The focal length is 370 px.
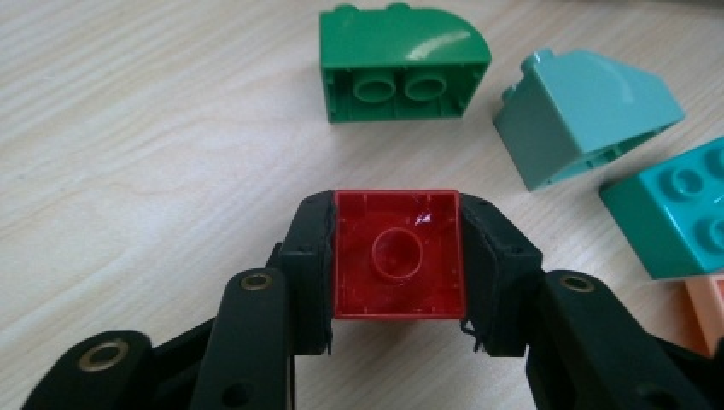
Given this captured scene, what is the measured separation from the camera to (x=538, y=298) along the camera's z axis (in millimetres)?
69

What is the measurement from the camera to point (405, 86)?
0.115 metres

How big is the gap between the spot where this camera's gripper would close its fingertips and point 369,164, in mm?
26

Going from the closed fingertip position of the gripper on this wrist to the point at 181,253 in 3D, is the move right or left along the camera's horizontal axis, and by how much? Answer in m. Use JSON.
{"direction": "left", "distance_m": 0.067}

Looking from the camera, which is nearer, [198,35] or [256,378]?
[256,378]

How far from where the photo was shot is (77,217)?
0.122 m

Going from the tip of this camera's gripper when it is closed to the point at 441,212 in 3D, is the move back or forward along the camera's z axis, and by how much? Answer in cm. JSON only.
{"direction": "back", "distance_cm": 2.2}

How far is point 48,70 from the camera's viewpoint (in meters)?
0.139

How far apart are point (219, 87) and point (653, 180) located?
14.4 centimetres

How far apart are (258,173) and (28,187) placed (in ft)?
0.259

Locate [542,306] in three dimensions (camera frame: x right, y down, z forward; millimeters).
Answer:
(33, 18, 67)

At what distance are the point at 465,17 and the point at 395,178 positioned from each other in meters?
0.073

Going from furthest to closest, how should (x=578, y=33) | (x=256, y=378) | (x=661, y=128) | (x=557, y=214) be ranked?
(x=578, y=33) > (x=557, y=214) > (x=661, y=128) > (x=256, y=378)

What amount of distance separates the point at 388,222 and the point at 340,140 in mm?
48

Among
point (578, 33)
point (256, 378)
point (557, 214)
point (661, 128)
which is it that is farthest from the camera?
point (578, 33)

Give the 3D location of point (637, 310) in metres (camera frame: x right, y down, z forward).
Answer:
(0.085, 0.032, 0.113)

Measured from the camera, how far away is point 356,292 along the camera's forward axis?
0.288 ft

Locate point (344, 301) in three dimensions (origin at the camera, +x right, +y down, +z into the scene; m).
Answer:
(-0.004, 0.023, 0.087)

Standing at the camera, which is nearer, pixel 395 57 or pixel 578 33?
pixel 395 57

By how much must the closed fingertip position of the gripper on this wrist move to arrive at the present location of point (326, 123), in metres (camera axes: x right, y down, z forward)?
(-0.022, -0.036, 0.018)

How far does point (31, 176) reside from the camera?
4.98 inches

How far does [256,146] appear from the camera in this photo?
12.9cm

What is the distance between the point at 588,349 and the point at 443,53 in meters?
0.082

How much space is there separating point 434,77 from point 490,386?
3.65 inches

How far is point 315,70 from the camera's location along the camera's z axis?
0.138 meters

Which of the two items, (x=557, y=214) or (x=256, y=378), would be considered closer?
(x=256, y=378)

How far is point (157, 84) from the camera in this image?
0.137 m
